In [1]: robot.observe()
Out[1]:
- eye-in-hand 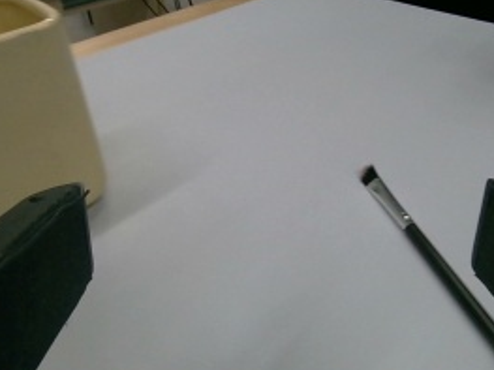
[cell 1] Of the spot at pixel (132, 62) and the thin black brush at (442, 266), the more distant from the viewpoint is the spot at pixel (132, 62).
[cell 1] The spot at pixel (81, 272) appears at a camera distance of 3.4 in.
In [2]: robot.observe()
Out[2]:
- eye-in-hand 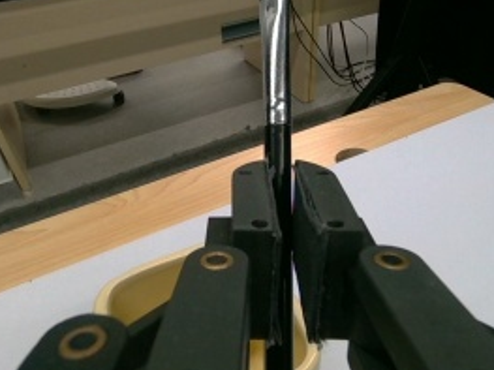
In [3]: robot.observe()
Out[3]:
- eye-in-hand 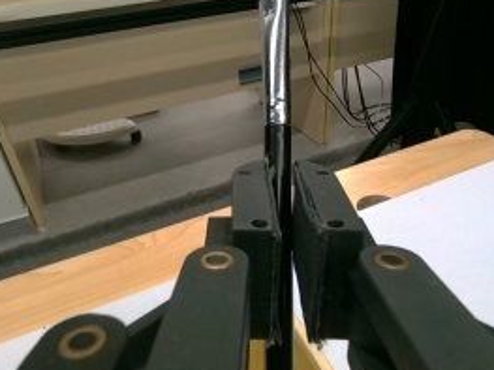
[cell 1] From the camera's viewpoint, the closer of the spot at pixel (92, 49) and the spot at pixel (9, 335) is the spot at pixel (9, 335).
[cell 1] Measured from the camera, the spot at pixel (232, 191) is 10.0 in away.
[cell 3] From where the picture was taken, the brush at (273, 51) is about 4.5 in away.
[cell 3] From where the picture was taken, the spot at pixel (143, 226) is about 55.4 in away.
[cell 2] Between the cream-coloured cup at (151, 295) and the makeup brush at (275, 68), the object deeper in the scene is the cream-coloured cup.
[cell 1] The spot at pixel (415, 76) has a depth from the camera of 14.7 in.
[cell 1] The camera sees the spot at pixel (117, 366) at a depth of 6.7 in.
